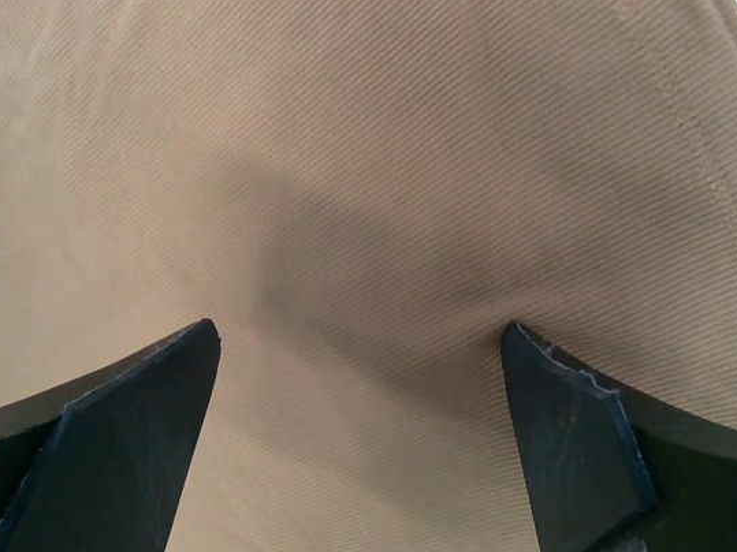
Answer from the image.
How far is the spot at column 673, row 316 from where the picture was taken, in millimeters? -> 134 millimeters from the camera.
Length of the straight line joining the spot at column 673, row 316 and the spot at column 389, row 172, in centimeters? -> Roughly 8.4 centimeters in a straight line.
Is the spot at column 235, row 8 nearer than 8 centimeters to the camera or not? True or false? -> False.
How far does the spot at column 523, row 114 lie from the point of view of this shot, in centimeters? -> 13.4 centimeters or so.
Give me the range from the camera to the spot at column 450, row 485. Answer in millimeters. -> Its depth is about 168 millimeters.
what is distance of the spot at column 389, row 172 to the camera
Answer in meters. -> That's 0.150 meters.
